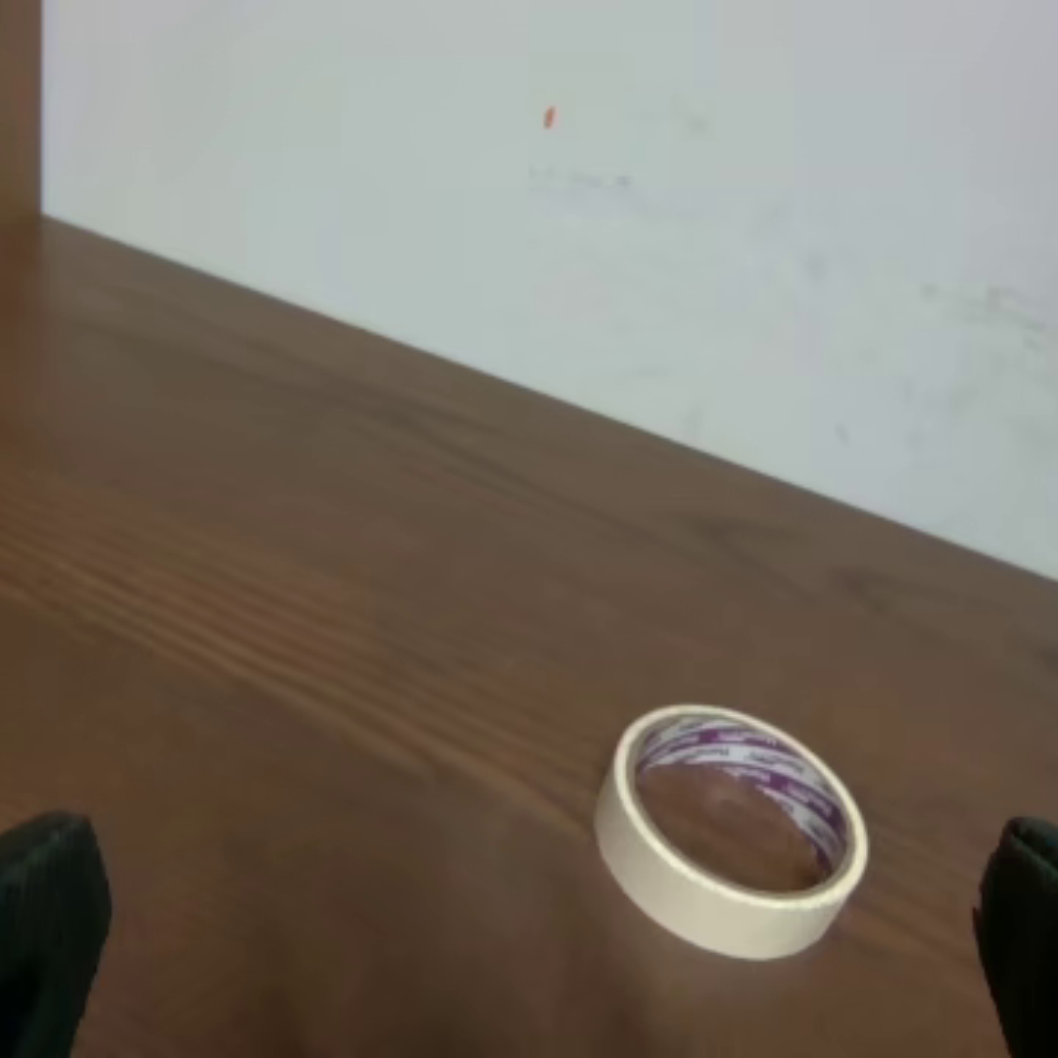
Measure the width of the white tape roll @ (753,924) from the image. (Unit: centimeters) I'd put it at 8.3 cm.
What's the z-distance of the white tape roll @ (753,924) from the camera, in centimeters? Estimated at 29.4 cm.
